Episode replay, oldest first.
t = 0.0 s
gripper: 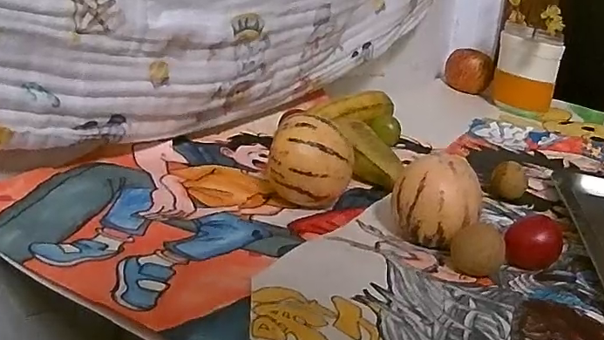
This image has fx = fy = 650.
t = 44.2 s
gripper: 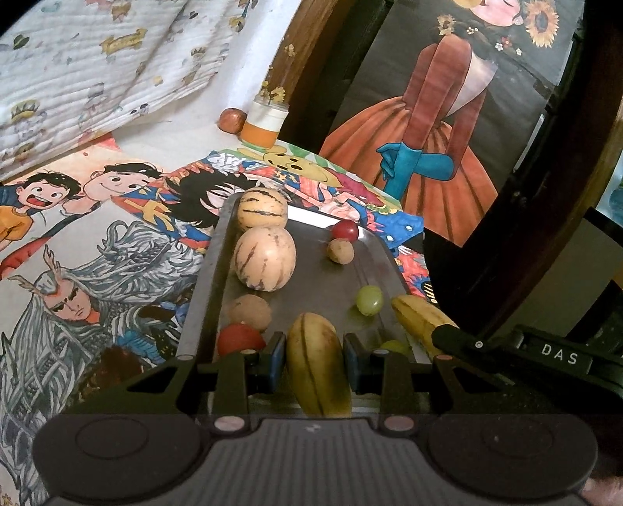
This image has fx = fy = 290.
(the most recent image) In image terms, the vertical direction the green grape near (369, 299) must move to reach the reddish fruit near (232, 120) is up.
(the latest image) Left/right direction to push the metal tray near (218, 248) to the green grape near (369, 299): right.
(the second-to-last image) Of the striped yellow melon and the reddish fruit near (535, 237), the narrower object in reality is the reddish fruit.
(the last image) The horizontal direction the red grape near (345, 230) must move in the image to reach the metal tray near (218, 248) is left.
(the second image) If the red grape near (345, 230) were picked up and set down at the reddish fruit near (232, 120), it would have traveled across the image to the left.
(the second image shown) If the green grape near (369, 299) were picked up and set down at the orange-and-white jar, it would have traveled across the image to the left.
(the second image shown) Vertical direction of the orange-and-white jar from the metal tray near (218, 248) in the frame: up
